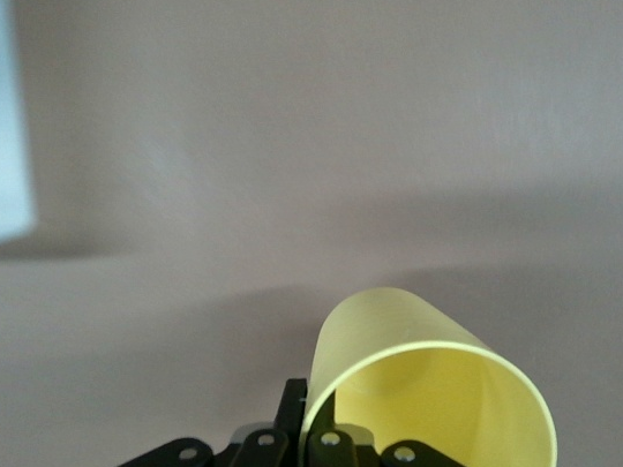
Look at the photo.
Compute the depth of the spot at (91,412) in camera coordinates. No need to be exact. roughly 27 cm
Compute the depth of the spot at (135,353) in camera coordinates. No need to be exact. roughly 27 cm
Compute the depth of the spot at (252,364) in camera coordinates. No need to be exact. roughly 27 cm
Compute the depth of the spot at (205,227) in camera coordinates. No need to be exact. roughly 26 cm
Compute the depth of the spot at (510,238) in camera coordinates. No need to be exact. roughly 26 cm
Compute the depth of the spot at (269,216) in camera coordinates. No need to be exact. roughly 26 cm
